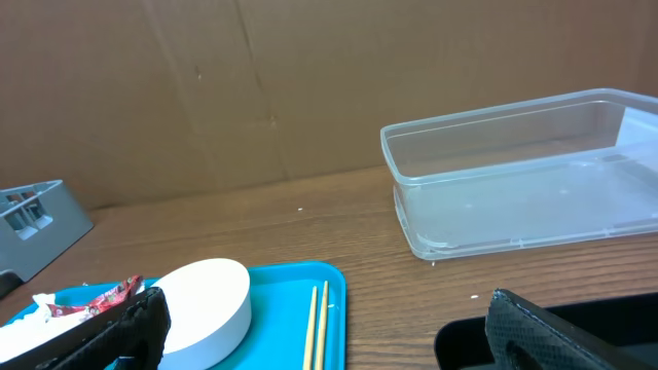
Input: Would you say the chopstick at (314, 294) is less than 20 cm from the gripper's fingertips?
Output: No
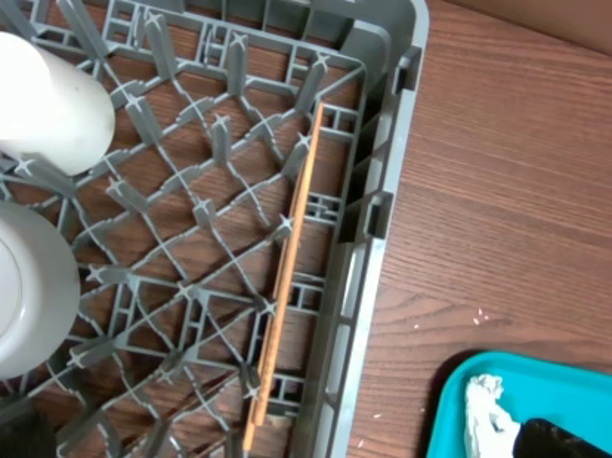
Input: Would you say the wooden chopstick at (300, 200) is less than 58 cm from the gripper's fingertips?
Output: Yes
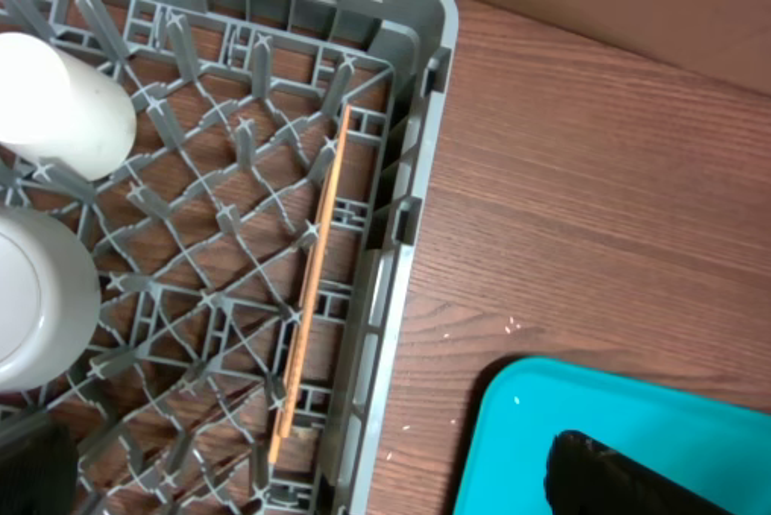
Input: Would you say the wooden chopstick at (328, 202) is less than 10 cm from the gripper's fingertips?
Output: No
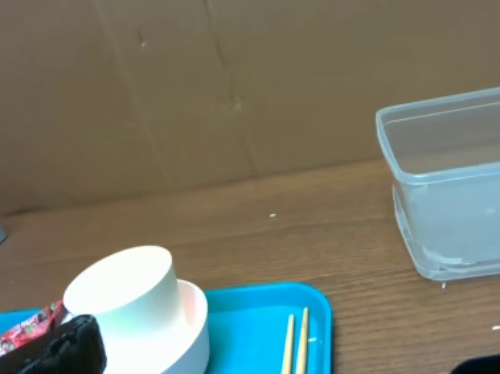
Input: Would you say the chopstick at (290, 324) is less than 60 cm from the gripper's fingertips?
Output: Yes
